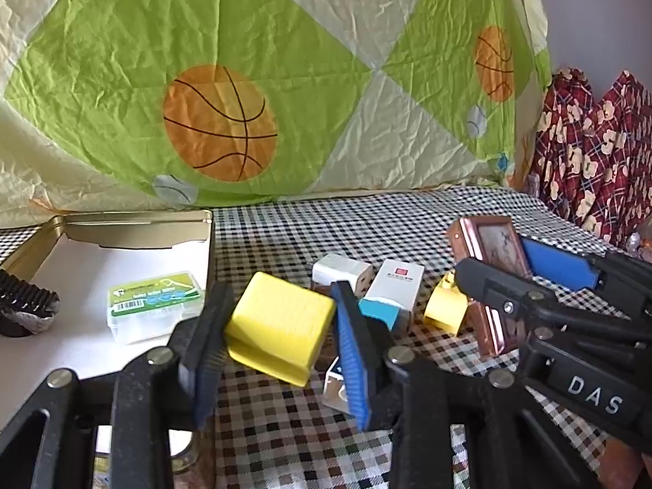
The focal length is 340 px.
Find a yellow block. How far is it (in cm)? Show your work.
Position in the image: (276, 330)
Endpoints: (233, 310), (321, 344)
Size in pixels = sqrt((321 - 233)**2 + (344 - 310)**2) = 94 px
Physical size ~ 2.8 cm
Depth = focal length * physical size / size in pixels = 340 * 2.8 / 94 = 10.1 cm
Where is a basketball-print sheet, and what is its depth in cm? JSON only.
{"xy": [84, 16], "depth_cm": 32.8}
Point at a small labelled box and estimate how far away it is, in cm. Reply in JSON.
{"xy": [396, 285], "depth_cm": 27.1}
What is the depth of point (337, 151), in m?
0.504
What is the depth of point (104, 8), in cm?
33.3
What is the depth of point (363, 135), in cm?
50.8
